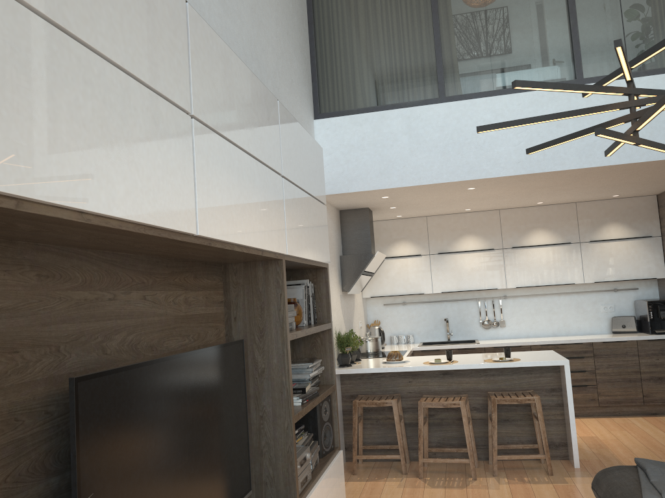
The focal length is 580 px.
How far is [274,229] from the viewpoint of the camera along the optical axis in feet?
8.61

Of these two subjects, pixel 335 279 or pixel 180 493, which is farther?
pixel 335 279

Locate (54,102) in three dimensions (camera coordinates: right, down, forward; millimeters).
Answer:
(-577, -304, 1195)

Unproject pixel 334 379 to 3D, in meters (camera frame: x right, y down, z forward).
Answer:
(0.01, 0.84, 3.69)

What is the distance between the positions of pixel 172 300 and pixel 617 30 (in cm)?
440

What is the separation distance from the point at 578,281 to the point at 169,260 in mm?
5549

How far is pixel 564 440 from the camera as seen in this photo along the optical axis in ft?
15.8

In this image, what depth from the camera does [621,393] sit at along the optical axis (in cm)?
620

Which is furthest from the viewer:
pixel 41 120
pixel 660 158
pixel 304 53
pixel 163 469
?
pixel 304 53

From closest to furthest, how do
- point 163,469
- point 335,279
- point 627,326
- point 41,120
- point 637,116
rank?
point 41,120 < point 163,469 < point 637,116 < point 335,279 < point 627,326

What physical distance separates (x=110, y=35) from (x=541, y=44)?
4.37 meters

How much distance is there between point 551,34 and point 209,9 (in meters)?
3.20

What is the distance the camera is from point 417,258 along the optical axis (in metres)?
7.02

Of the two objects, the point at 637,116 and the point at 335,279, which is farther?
the point at 335,279

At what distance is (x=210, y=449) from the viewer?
7.31 ft

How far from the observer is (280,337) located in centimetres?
276

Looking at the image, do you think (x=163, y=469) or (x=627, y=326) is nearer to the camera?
(x=163, y=469)

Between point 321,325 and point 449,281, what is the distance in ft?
12.4

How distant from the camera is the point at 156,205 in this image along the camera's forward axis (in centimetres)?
158

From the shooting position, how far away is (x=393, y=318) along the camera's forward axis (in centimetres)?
735

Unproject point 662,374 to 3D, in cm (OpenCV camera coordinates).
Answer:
(352, 134, 613)

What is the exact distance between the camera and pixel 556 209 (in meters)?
6.73

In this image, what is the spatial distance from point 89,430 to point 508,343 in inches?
221
